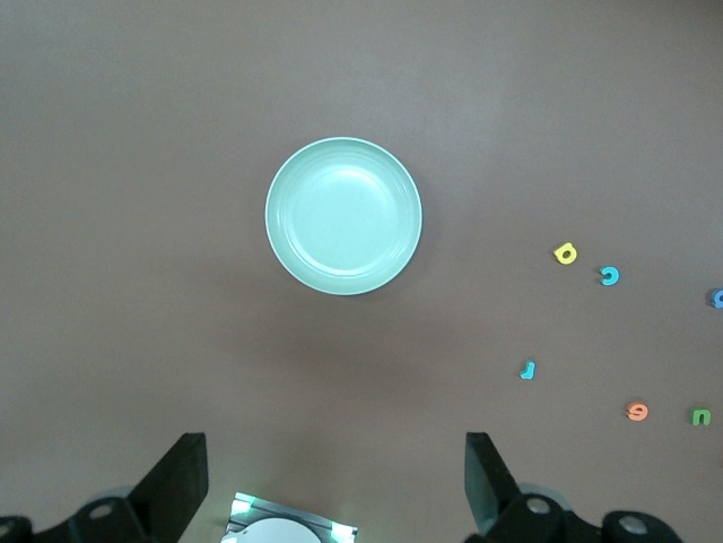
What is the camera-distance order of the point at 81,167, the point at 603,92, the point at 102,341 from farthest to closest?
the point at 102,341 > the point at 81,167 > the point at 603,92

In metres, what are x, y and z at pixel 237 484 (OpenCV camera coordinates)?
(-0.195, 0.319, 0.667)

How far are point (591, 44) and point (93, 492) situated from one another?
3.103 ft

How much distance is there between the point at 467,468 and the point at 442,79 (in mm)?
501

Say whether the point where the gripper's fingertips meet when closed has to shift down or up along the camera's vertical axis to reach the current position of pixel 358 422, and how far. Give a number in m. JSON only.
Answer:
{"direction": "down", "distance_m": 0.150}

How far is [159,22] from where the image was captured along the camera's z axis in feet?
1.761

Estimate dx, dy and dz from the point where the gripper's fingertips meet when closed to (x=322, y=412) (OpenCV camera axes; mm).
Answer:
(-51, 135, 471)

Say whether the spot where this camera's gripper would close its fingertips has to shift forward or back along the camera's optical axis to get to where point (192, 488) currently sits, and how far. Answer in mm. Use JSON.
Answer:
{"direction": "back", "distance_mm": 27}

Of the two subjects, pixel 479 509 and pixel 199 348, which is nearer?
pixel 479 509

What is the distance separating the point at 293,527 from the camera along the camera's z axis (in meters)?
0.654

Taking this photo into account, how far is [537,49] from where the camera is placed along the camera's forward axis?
1.724 feet

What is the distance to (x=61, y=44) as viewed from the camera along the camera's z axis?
0.547 m

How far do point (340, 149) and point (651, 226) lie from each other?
0.413m

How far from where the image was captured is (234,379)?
630mm

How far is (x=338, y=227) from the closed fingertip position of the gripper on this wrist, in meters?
0.428

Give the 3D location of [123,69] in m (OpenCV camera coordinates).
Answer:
(-0.306, -0.262, 0.550)

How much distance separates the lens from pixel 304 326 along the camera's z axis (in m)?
0.610

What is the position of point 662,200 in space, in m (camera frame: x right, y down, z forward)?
(0.381, -0.097, 0.556)

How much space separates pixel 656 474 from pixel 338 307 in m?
0.527

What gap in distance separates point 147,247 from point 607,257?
0.617 m

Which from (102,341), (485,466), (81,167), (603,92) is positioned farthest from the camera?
(102,341)

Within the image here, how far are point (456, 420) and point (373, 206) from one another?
0.327m

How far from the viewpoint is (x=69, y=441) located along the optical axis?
66.3 cm

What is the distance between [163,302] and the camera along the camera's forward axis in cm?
61.1

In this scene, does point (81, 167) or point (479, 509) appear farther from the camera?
point (81, 167)

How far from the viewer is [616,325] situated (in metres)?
0.592
